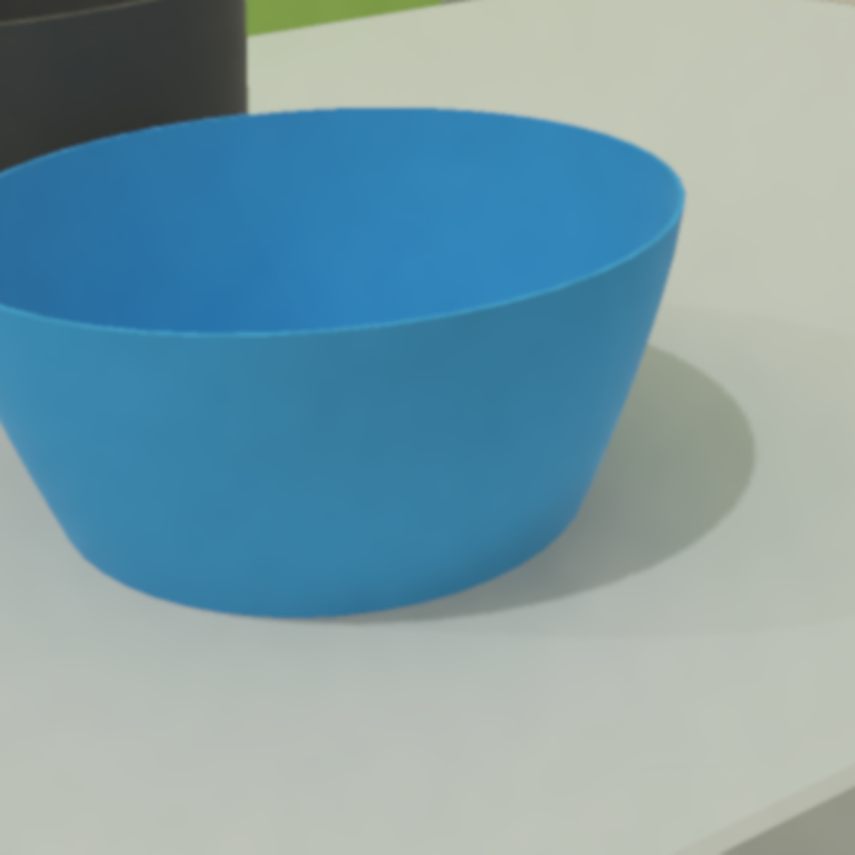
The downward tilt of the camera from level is 26 degrees.
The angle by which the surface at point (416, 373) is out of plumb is 12 degrees.
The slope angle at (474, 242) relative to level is 73 degrees.
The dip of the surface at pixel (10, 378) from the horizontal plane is 76 degrees.
